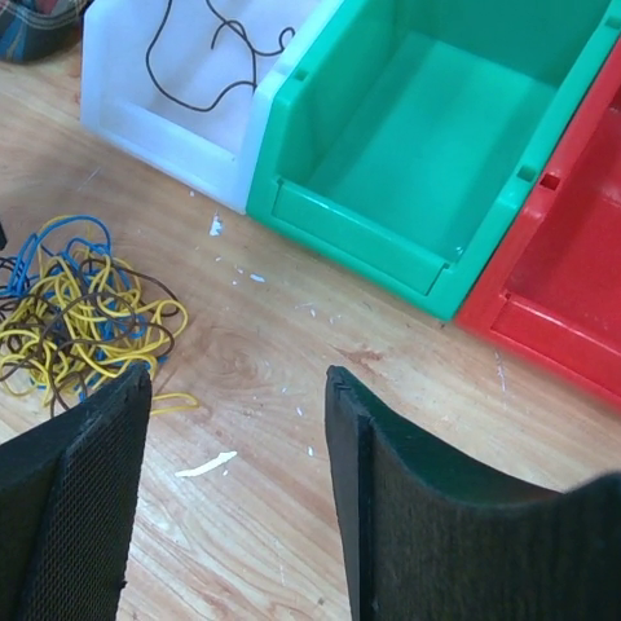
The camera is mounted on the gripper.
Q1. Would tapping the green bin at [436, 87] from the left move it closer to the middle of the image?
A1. no

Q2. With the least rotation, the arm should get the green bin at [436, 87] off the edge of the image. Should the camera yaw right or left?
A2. left

